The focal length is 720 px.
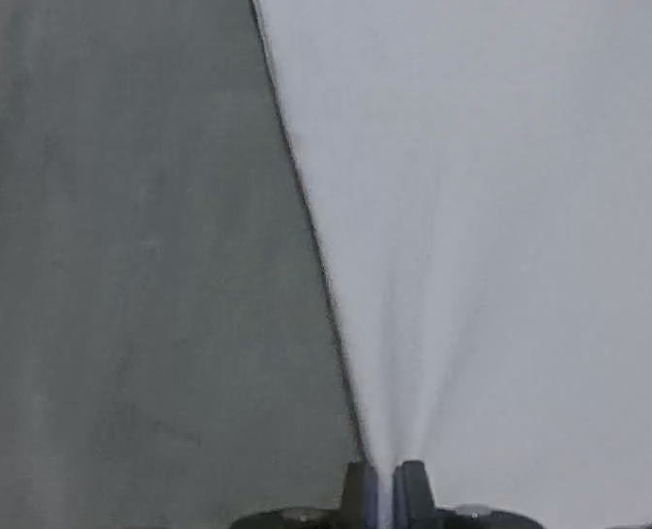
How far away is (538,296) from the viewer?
20.5 cm

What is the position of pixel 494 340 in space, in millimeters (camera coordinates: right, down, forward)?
(45, 20, 192)

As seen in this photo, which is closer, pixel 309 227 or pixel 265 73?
pixel 309 227

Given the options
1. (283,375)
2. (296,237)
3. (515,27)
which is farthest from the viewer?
(515,27)

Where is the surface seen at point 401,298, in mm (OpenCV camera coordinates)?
(20, 9, 196)

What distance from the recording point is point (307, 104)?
0.764ft

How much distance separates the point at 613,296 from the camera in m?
0.209

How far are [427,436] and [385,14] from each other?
0.171m

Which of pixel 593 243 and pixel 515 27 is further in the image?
pixel 515 27

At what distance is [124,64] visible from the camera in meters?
0.241

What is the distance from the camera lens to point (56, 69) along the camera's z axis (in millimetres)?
234

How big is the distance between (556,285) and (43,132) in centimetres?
16.5

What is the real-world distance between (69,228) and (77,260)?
0.011 meters

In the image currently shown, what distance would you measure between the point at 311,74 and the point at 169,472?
0.141 m

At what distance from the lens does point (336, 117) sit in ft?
0.762

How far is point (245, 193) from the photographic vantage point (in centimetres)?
21.5

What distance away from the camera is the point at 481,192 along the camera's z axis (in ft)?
0.736

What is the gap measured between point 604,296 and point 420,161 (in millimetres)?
71

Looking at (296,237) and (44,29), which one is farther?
(44,29)

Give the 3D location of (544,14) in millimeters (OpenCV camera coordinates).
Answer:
(92, -109, 292)

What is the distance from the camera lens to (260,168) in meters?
0.222

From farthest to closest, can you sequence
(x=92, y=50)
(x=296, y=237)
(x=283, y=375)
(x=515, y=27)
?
(x=515, y=27)
(x=92, y=50)
(x=296, y=237)
(x=283, y=375)

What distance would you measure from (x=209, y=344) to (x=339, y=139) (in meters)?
0.081
